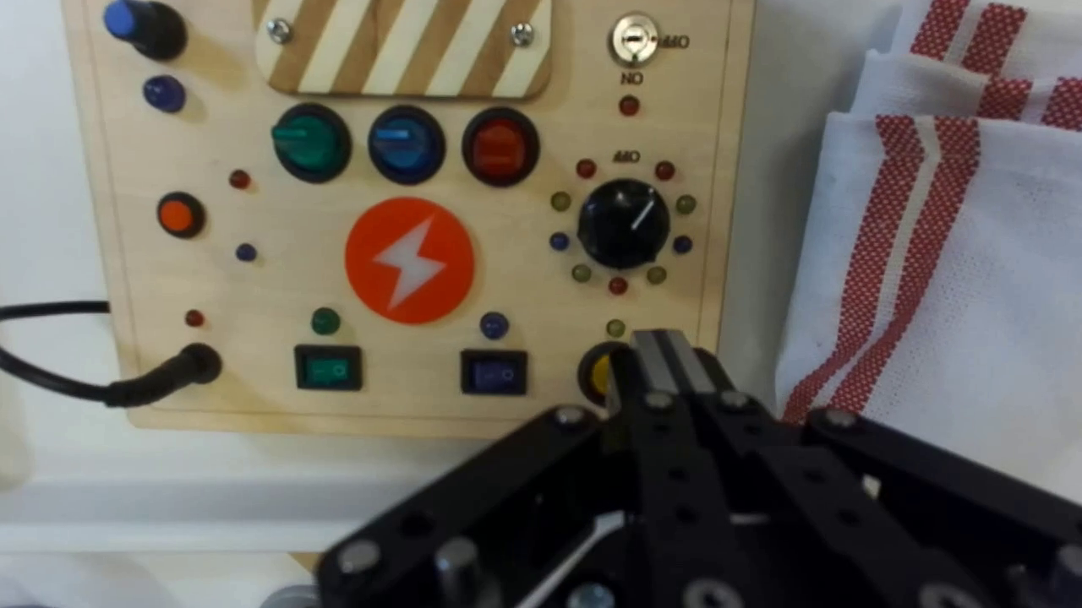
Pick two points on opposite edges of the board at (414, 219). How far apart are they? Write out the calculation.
Actual span ≈ 19.2 cm
Edge pixels: (96, 219), (730, 219)
Span in the image = 730 − 96 = 634 px
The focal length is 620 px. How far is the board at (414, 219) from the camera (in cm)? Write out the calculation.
Distance from the camera = focal length × actual span ÷ span in the image = 620 × 19.2 ÷ 634 = 18.8 cm
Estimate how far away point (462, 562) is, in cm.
8.7
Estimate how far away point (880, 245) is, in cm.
18.0
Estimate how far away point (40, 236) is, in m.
0.22
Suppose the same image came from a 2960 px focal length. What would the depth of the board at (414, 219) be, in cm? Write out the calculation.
Distance from the camera = focal length × actual span ÷ span in the image = 2960 × 19.2 ÷ 634 = 89.6 cm
